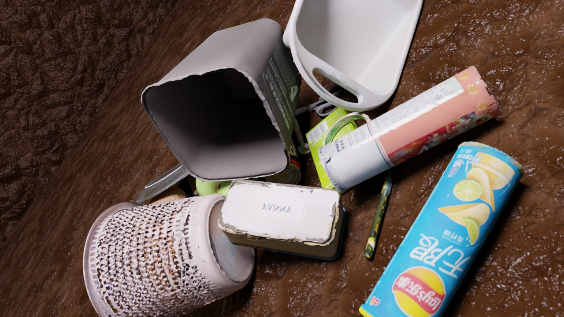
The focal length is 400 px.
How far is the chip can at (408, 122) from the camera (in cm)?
51.8
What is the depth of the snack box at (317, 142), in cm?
64.9
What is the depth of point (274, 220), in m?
0.54
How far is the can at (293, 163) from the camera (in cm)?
71.1
